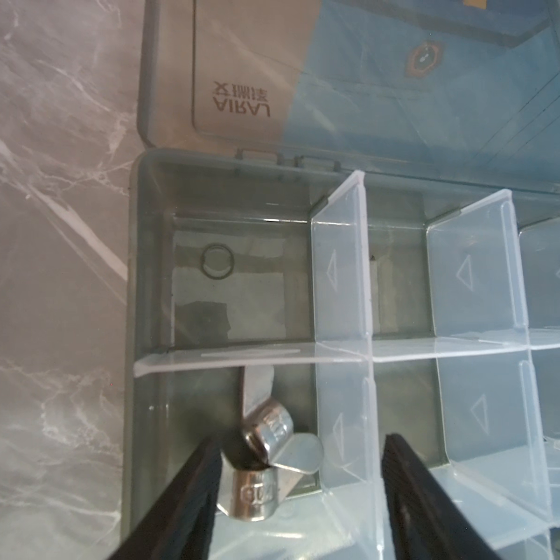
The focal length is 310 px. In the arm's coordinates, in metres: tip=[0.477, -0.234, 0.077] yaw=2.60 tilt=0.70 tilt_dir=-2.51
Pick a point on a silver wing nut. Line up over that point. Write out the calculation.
Silver wing nut: pixel (254, 495)
Spot straight below the gripper: (275, 425)
Gap right in the image ~ -0.008 m
Gap up in the image ~ -0.024 m
Image right, in the arm's axes = (cos(yaw), sin(yaw)) = (cos(2.60), sin(2.60)) = (-0.857, 0.516)
Image up, in the arm's axes = (-sin(yaw), cos(yaw)) = (-0.516, -0.857)
Move = gap right * image right + gap up * image up = -0.008 * (-0.857, 0.516) + (-0.024) * (-0.516, -0.857) = (0.019, 0.016) m
New position = tip + move = (0.477, -0.234) + (0.019, 0.016) = (0.496, -0.218) m
Length of the move = sqrt(0.019**2 + 0.016**2) = 0.025 m
Lined up before the move (within 0.02 m)? 0.025 >= 0.02, so no
